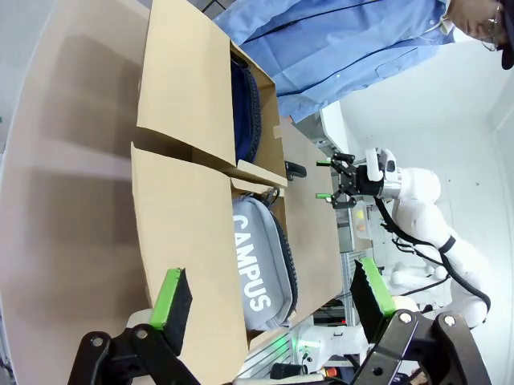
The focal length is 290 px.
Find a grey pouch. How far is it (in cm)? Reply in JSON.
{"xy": [258, 261], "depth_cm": 40.6}
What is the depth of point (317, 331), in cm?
102.1
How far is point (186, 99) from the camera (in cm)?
31.6
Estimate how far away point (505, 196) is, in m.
2.310
